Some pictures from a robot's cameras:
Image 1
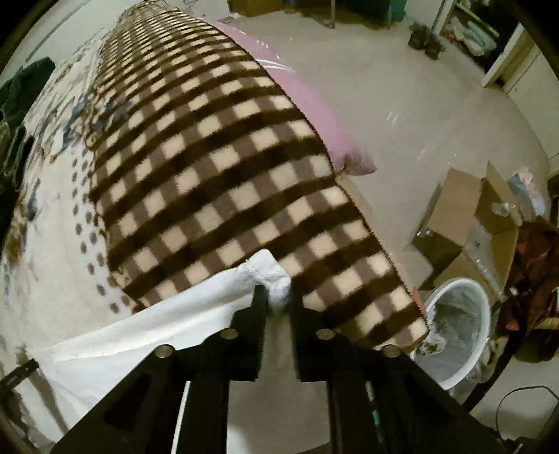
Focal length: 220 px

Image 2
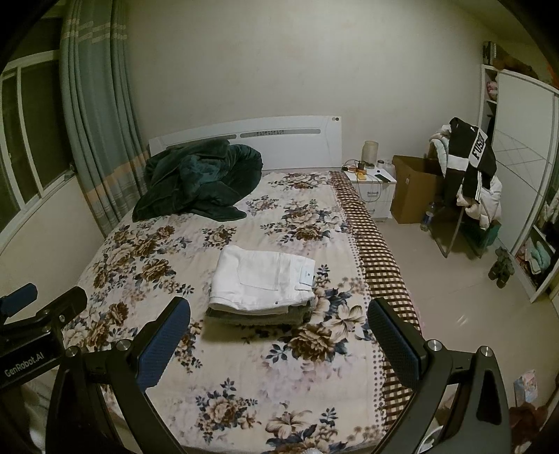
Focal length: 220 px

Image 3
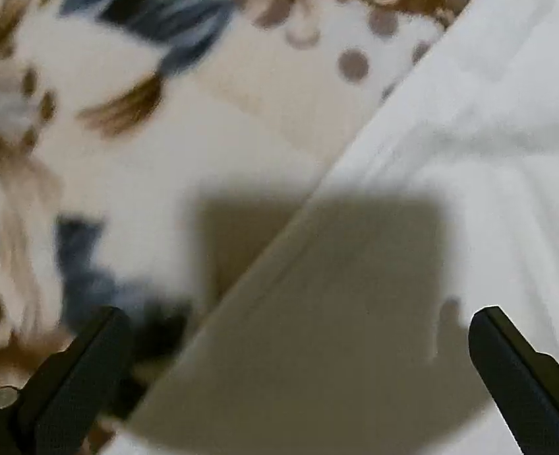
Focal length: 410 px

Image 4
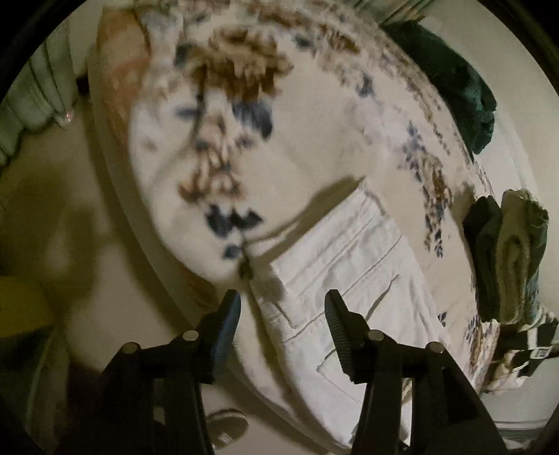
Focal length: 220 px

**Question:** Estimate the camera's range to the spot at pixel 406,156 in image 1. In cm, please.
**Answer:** 96.4 cm.

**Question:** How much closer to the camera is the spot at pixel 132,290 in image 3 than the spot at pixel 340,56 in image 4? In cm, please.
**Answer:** 16.0 cm.

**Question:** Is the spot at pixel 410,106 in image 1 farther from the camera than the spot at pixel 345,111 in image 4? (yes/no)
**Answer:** Yes.

